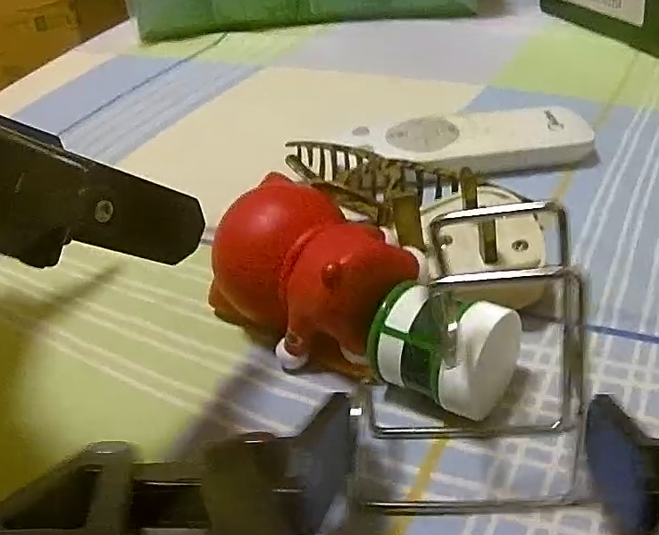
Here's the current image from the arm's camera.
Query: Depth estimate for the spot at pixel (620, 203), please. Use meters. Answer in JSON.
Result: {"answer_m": 0.248}
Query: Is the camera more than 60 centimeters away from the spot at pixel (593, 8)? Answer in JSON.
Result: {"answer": false}
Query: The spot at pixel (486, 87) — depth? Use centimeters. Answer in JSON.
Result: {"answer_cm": 35.4}
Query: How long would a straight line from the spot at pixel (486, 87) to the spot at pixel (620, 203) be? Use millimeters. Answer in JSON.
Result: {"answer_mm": 133}
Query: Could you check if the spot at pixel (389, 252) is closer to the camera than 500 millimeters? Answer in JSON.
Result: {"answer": true}
